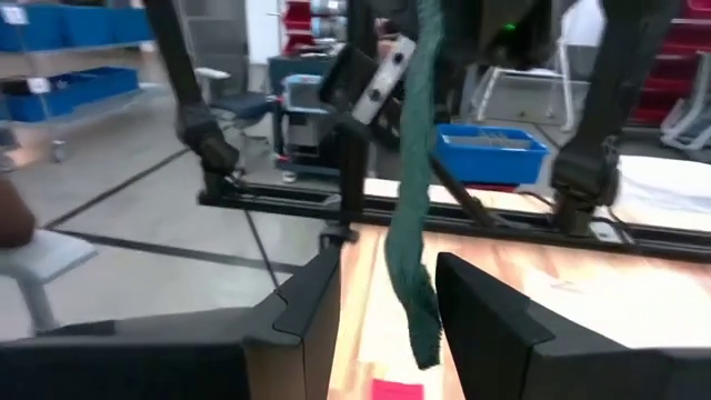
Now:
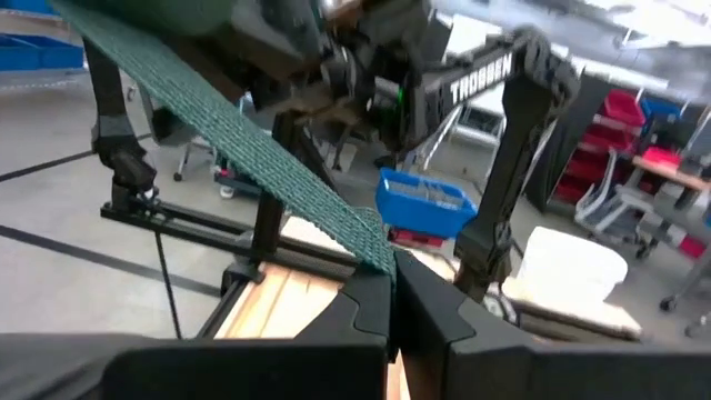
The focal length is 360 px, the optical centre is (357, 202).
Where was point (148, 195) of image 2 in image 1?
[235, 175]
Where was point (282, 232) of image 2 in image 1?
[365, 192]
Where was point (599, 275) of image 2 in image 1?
[708, 192]
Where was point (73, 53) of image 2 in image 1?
[130, 76]
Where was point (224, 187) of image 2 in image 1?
[286, 172]
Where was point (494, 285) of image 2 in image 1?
[603, 208]
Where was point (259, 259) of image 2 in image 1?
[347, 220]
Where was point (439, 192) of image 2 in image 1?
[502, 138]
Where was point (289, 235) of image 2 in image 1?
[373, 193]
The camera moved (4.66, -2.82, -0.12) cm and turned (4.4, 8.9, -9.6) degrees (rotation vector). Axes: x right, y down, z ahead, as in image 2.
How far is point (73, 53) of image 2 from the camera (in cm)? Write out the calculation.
Same point in image 1: (130, 76)
Lens distortion: small
With the camera's turn undone = (130, 76) rotated by (-4.4, -8.9, 9.6) degrees = (77, 50)
Parallax in x = 77 - 73 = 4 px, too small to triangulate
Depth ~ 334.1 cm
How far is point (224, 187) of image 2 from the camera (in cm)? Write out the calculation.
Same point in image 1: (286, 172)
Lens distortion: small
With the camera's turn undone = (286, 172) rotated by (-4.4, -8.9, 9.6) degrees = (230, 182)
Parallax in x = 230 - 224 = 6 px, too small to triangulate
Depth ~ 253.3 cm
